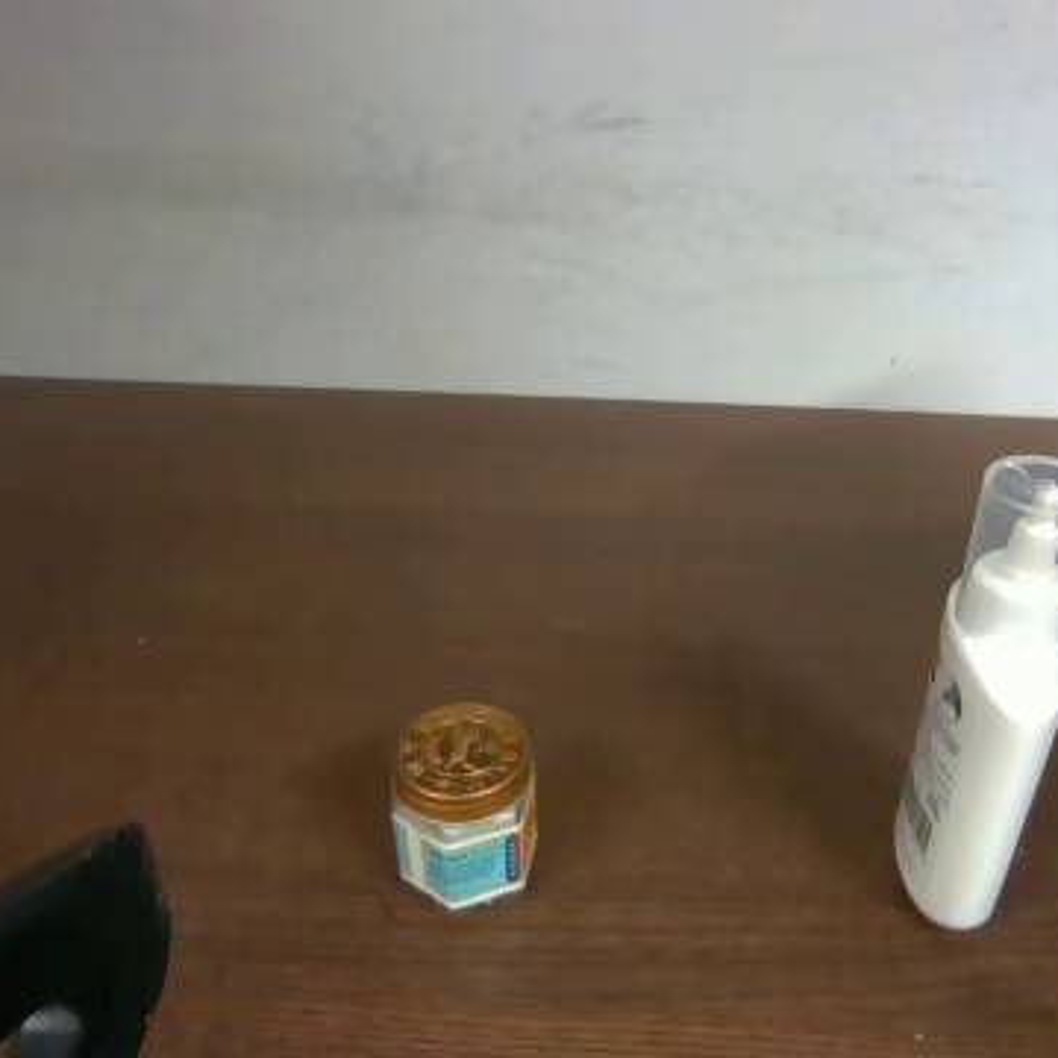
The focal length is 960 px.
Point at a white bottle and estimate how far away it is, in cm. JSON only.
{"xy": [1006, 662], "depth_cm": 23.9}
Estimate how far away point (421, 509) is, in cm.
50.3
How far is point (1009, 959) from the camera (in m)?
0.279
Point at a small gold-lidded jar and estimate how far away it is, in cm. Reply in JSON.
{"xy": [465, 821], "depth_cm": 26.6}
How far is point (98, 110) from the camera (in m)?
0.563
